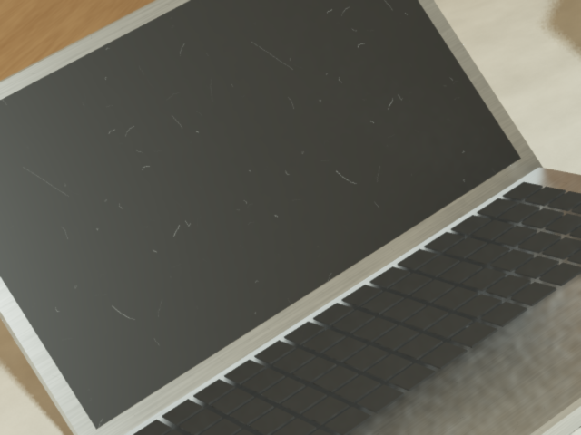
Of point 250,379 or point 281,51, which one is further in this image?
point 281,51

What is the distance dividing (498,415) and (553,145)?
304 millimetres

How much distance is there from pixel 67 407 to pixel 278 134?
0.605 ft

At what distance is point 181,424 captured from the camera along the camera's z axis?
752 millimetres

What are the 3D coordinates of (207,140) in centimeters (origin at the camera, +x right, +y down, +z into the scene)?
(-4.3, -4.1, 81.6)

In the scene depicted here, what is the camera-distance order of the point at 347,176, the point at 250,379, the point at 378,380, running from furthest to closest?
the point at 347,176 > the point at 250,379 > the point at 378,380

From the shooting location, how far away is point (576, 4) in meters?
1.144

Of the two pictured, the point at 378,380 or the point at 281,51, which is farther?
the point at 281,51

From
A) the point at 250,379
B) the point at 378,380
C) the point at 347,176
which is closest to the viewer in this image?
the point at 378,380

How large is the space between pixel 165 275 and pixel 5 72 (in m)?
0.495

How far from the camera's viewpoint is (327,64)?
33.39 inches

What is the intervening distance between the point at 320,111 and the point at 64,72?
0.456 feet

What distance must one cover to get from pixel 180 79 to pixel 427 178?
14.5cm

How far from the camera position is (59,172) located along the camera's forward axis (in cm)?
78.7

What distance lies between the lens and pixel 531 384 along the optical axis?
66.9 centimetres

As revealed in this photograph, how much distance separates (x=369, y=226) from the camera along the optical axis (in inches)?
32.74

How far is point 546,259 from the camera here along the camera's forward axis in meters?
0.766

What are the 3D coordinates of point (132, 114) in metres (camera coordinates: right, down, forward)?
(-0.081, -0.053, 0.807)

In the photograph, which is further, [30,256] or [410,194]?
[410,194]

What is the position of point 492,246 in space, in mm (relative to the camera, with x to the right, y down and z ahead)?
(104, 15, 801)

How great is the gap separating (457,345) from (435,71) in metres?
0.202

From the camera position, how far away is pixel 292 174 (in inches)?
32.50

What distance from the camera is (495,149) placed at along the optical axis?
0.867 meters
